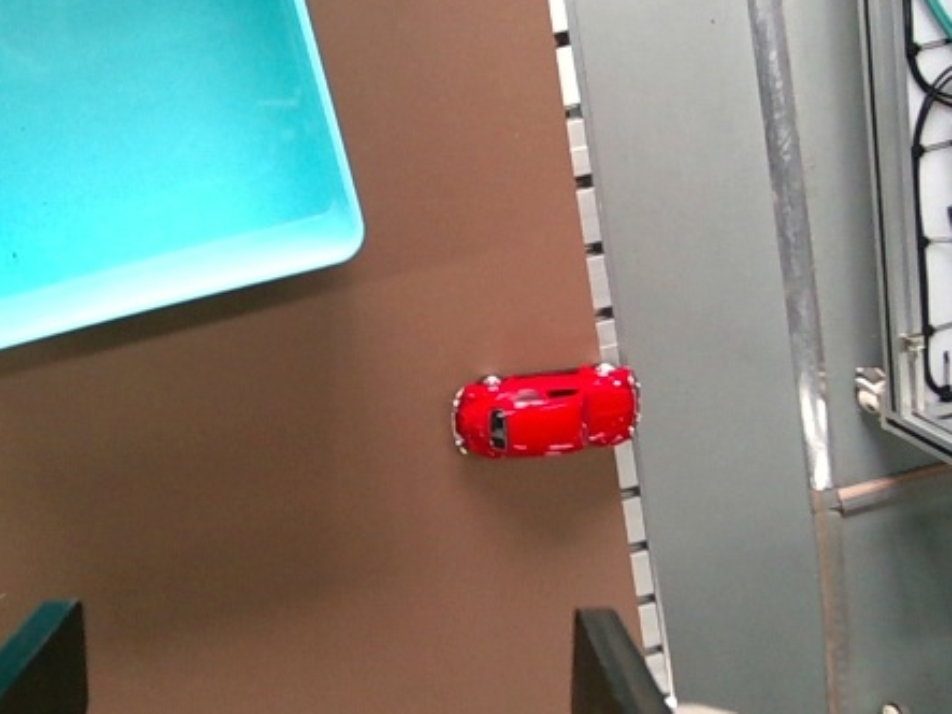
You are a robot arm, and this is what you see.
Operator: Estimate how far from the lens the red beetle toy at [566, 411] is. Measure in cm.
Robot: 47.3
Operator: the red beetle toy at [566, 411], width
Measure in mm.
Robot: 48
